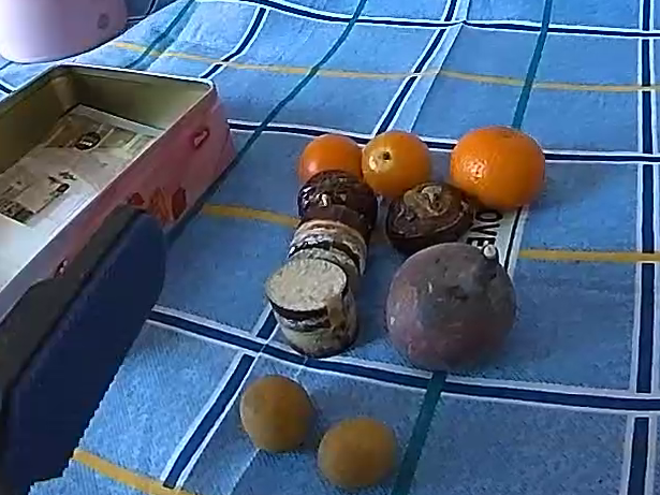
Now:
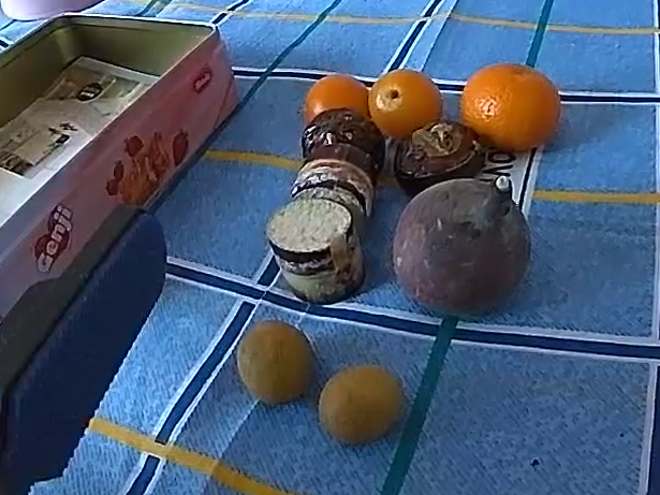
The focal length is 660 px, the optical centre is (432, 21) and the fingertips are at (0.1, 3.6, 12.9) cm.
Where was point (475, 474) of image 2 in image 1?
out of view
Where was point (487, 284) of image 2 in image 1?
[475, 341]
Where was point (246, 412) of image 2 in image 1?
[249, 460]
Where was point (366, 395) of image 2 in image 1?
[361, 445]
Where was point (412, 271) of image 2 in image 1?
[404, 329]
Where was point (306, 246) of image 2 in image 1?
[304, 305]
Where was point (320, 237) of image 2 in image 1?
[317, 297]
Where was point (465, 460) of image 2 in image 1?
out of view
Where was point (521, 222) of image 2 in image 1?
[506, 284]
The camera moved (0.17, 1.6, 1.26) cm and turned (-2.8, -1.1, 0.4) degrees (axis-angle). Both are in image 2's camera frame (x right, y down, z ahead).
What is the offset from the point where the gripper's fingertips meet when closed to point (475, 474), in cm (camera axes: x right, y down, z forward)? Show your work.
In image 1: out of view, so can't triangulate
Estimated depth ≈ 16.3 cm
Right of the camera ≈ 1.3 cm
Down from the camera ≈ 13.5 cm
From the fingertips = (right, down, depth) - fingertips = (1.3, 13.5, 16.3) - (0.1, 3.6, 12.9) = (1.2, 9.9, 3.4) cm
Between the fingers? no
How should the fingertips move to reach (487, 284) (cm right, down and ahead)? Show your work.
In image 1: (475, 341)
Lens distortion: too large to triangulate
Estimated depth ≈ 20.5 cm
Right of the camera ≈ 1.8 cm
Down from the camera ≈ 8.6 cm
From the fingertips = (right, down, depth) - fingertips = (1.8, 8.6, 20.5) - (0.1, 3.6, 12.9) = (1.7, 5.0, 7.6) cm
Between the fingers? no
